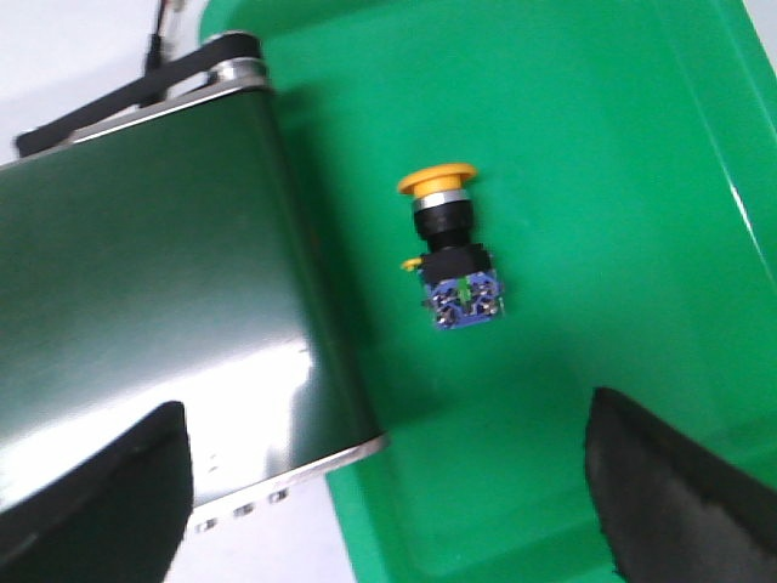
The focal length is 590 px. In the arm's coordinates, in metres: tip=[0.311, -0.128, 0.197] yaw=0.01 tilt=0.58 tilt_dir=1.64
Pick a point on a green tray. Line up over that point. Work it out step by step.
Green tray: at (613, 120)
Going straight down, the gripper lands at: (408, 422)
Gap right in the picture ≈ 0.111 m
Gap up in the picture ≈ 0.149 m
Picture right, in the arm's axes = (cos(yaw), sin(yaw)) = (cos(0.01), sin(0.01)) = (1.000, 0.010)
Picture up, in the arm's axes = (-sin(yaw), cos(yaw)) = (-0.010, 1.000)
Move = gap right × picture right + gap up × picture up = 0.111 × (1.000, 0.010) + 0.149 × (-0.010, 1.000) = (0.110, 0.150) m
Target = tip + move = (0.311, -0.128) + (0.110, 0.150) = (0.421, 0.022) m
Length of the move = √(0.110² + 0.150²) = 0.186 m
Already lined up (within 0.02 m)? 0.186 ≥ 0.02, so no
